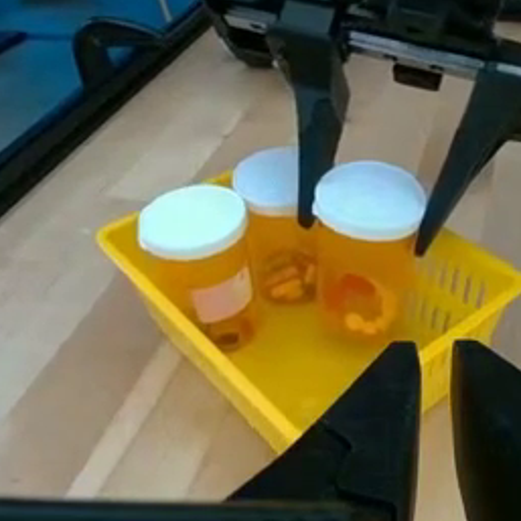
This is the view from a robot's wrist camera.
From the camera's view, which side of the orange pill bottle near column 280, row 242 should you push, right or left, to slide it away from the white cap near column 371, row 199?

right

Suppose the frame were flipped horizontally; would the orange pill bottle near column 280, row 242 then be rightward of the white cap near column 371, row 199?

yes

